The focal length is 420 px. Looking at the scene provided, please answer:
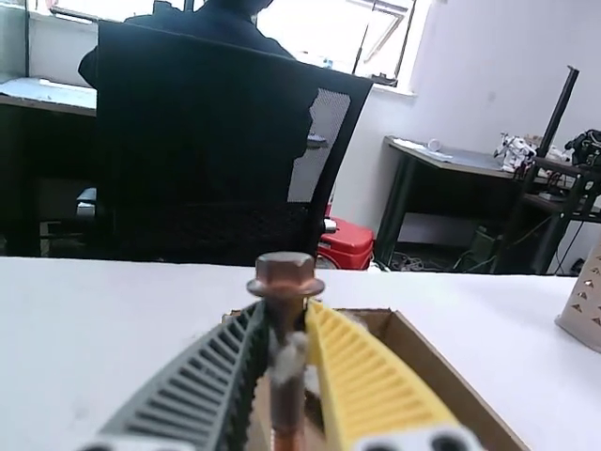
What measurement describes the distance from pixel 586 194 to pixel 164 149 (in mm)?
1478

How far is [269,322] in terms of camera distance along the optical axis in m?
0.122

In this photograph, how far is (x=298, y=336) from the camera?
0.393 feet

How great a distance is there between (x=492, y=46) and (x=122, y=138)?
177.7 cm

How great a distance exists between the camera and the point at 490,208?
2.046 m

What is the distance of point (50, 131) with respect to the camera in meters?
1.317

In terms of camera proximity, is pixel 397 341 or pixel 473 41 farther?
pixel 473 41

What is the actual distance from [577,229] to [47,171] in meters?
2.091

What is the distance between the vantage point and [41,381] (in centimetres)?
27.9

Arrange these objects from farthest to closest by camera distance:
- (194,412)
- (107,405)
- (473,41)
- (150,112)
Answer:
(473,41), (150,112), (107,405), (194,412)

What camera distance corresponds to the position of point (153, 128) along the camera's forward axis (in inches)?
26.37

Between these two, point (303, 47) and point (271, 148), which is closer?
point (271, 148)

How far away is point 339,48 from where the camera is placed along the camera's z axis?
67.30 inches

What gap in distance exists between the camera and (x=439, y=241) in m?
2.142

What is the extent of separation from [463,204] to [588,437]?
1795 millimetres

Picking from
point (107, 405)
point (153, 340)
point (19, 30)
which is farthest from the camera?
point (19, 30)

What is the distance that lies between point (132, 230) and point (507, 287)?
593mm

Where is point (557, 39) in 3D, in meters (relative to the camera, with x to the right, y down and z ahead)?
(1.160, -0.848, 1.922)

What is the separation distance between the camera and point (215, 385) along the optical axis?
0.093m

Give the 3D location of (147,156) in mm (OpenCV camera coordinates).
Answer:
(-248, -114, 687)

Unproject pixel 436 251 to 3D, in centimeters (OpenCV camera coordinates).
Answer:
(68.7, 12.4, 216.5)

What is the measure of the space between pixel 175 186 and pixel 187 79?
0.582 ft

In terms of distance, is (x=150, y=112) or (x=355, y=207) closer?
(x=150, y=112)
